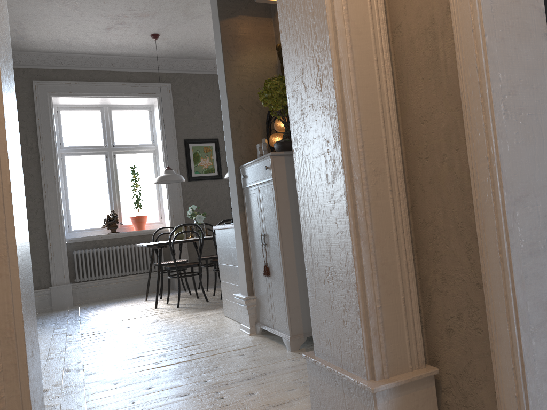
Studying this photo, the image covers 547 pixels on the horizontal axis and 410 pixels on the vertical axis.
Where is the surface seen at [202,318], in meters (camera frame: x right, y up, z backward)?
(-0.86, -1.07, -4.45)

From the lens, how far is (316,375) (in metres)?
1.81

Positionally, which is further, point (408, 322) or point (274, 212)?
point (274, 212)

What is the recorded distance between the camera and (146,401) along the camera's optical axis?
7.93 ft

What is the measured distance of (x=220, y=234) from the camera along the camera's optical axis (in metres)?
4.34

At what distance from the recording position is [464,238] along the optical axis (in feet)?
4.67

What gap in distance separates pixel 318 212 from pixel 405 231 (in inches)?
12.6

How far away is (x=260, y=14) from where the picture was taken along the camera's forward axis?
3.84 meters

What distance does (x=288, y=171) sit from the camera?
313cm

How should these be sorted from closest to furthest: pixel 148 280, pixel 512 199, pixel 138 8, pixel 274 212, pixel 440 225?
1. pixel 512 199
2. pixel 440 225
3. pixel 274 212
4. pixel 138 8
5. pixel 148 280

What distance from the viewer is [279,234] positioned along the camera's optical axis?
3070 millimetres

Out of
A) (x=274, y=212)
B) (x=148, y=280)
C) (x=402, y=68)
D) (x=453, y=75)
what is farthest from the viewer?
(x=148, y=280)

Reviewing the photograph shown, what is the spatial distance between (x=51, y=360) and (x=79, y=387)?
2.97 ft

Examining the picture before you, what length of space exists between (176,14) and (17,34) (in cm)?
187

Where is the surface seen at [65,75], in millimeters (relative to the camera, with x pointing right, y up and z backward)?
(-3041, 1724, -6298)

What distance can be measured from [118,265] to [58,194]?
4.08 feet

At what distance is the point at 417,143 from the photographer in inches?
62.1

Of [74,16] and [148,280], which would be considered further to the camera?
[148,280]

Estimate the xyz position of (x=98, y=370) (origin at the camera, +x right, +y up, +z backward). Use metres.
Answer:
(-1.27, -1.08, -3.07)

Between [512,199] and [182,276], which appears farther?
[182,276]

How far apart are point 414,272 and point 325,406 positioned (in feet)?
2.01

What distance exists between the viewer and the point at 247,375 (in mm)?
2651

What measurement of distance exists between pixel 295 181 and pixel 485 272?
194 cm
